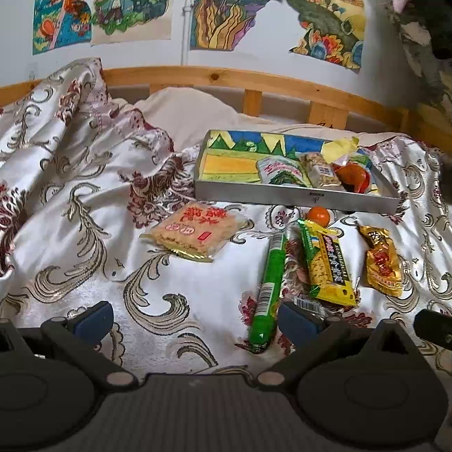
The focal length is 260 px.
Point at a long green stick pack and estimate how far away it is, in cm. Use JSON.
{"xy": [269, 288], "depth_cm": 22.4}
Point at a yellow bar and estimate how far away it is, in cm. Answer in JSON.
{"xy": [326, 264], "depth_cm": 23.6}
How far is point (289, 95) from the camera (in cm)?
58.5
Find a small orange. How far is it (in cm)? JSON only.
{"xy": [318, 216], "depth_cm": 32.9}
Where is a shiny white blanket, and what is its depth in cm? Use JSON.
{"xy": [62, 243], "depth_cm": 23.9}
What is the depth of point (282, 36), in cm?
53.3
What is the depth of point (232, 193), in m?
0.375
